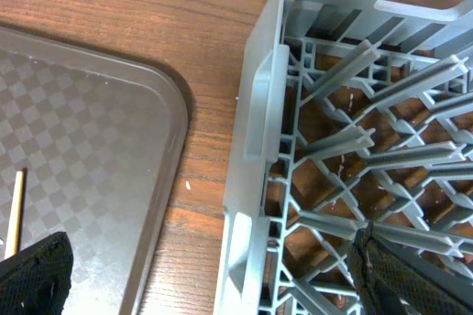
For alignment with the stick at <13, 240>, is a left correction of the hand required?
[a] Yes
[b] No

a

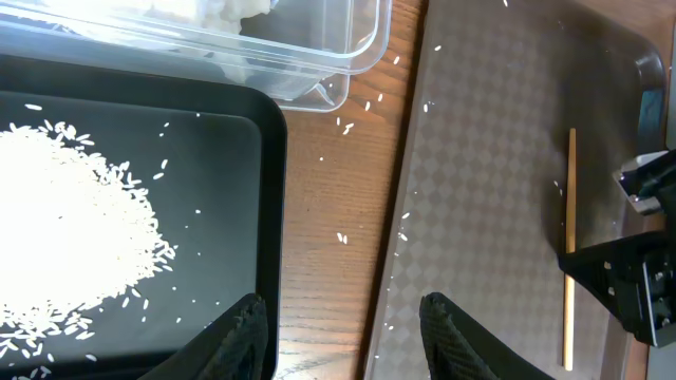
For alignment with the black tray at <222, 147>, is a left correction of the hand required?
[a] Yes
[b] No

a

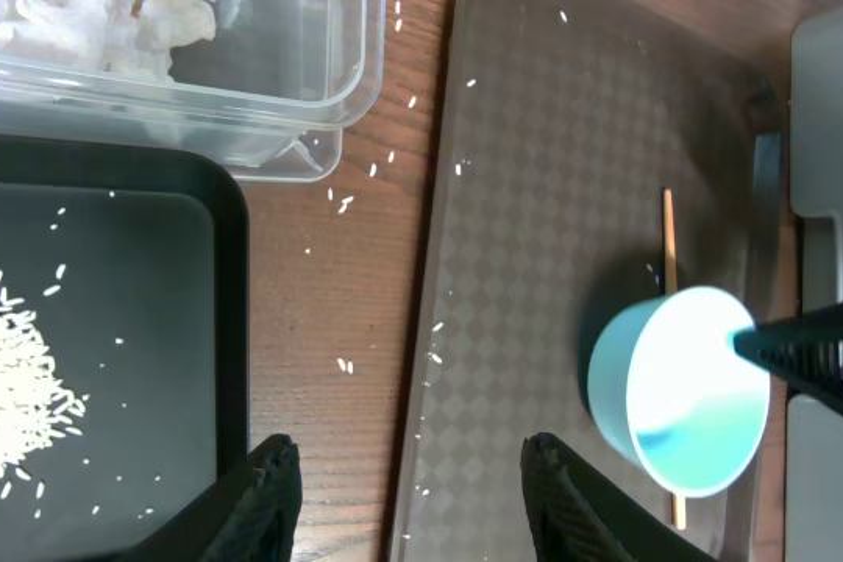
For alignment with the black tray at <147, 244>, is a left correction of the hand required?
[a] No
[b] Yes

b

